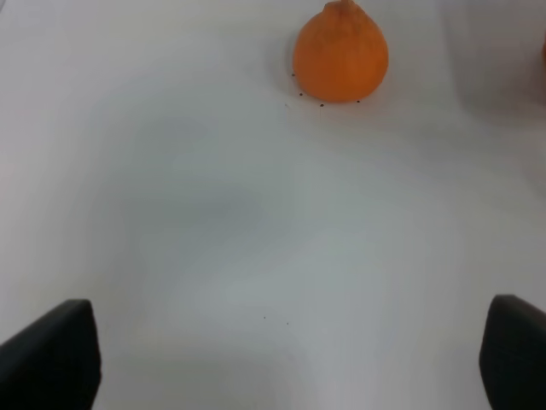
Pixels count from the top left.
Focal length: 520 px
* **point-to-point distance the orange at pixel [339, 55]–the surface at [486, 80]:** 15.6 cm
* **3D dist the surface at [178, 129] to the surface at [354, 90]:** 15.7 cm
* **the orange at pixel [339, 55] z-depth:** 41.8 cm
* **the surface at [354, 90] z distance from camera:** 43.9 cm
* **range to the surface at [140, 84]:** 49.2 cm
